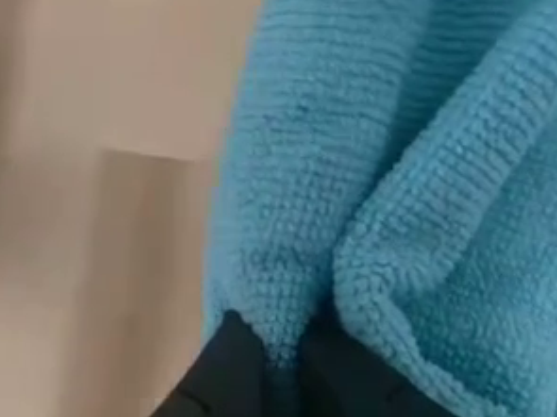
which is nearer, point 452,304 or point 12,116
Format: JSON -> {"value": "point 452,304"}
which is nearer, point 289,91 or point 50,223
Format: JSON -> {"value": "point 289,91"}
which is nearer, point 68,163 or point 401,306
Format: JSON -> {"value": "point 401,306"}
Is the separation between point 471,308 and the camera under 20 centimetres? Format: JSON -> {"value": true}
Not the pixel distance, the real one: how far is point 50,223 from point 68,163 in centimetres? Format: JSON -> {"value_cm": 1.7}
